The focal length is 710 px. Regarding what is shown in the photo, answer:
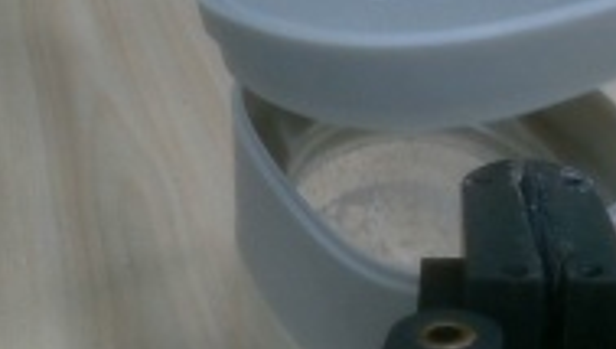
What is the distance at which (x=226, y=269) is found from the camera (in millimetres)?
240

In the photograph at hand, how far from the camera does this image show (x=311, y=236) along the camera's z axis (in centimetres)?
11.7

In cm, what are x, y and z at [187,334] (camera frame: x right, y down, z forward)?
(-3.4, 4.7, 22.2)

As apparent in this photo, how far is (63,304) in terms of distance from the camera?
231 mm

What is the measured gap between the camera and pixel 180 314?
227mm

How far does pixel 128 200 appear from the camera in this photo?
26.1 cm

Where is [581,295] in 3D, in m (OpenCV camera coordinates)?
(0.028, 0.012, 0.069)

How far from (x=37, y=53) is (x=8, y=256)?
0.107 m

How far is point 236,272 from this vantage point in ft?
0.783

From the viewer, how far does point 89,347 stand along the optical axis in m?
0.219

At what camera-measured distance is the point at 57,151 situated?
0.912 feet

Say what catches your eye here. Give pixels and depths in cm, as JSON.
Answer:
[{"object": "white container", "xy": [321, 252], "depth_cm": 10.8}]

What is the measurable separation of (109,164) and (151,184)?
0.72 inches
